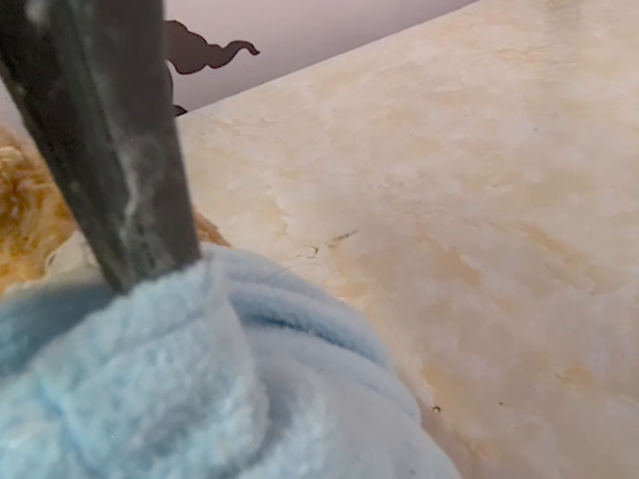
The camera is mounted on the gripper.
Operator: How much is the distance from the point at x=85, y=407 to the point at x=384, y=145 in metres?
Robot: 0.435 meters
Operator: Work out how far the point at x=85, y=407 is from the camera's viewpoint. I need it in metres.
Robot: 0.059 meters
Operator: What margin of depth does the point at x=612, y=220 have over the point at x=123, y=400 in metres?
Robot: 0.302 meters
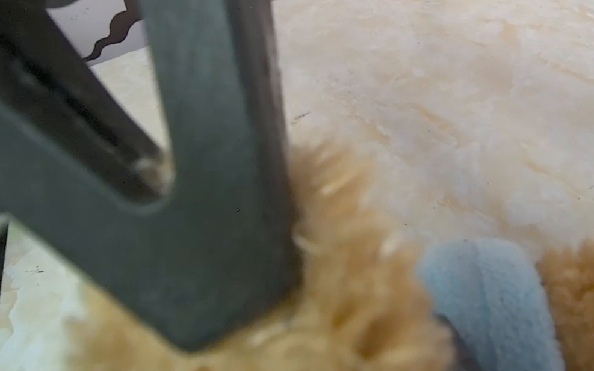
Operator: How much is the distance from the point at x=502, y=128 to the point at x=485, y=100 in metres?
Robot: 0.039 meters
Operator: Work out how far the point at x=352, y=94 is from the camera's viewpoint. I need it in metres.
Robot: 0.397 meters
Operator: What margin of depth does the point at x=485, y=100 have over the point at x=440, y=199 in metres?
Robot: 0.061 meters
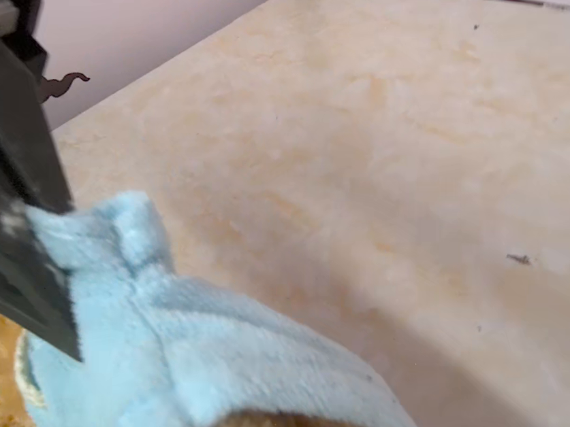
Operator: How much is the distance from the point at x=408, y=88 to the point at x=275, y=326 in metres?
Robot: 0.410 meters
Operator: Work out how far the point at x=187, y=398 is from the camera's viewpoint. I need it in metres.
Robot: 0.097 meters
